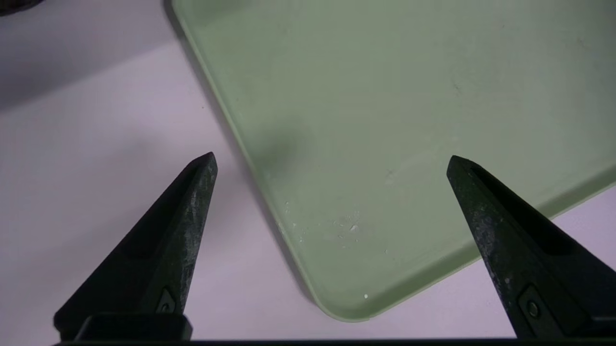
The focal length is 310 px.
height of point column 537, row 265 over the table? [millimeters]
Its height is 151mm.
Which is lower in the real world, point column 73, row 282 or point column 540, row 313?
It's point column 73, row 282.
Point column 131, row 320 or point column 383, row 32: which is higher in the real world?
It's point column 131, row 320.
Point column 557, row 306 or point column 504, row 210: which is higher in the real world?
Point column 557, row 306 is higher.
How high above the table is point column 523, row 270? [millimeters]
It's 146mm up.
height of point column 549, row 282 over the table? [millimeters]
Its height is 155mm.
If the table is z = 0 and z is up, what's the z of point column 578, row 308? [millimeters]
It's 162mm up.
